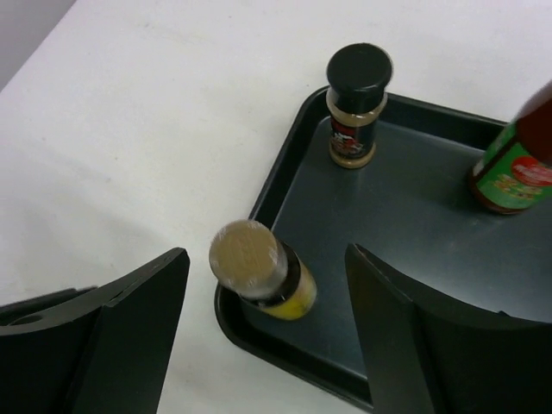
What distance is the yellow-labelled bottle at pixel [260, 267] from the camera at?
That's 13.0 cm.
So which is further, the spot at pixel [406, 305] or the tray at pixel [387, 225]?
My answer is the tray at pixel [387, 225].
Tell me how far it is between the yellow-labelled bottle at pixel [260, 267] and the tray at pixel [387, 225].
Around 18.0 cm.
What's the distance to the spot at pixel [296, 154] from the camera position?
That's 30.2 cm.
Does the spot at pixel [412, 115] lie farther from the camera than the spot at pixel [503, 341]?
yes
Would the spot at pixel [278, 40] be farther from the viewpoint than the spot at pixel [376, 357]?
yes
